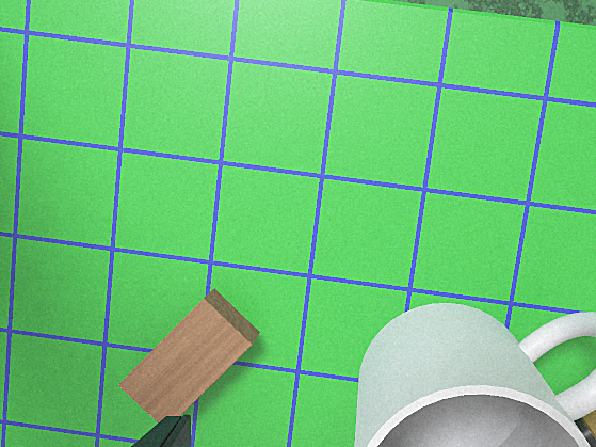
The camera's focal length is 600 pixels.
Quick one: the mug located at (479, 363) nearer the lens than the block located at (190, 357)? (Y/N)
Y

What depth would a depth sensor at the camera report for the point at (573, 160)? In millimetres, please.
264 millimetres

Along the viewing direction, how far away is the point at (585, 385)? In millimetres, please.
198 millimetres

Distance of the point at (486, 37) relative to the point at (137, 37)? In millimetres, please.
159 millimetres

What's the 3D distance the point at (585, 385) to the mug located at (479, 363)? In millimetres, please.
36 millimetres

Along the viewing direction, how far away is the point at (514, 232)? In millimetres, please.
272 millimetres

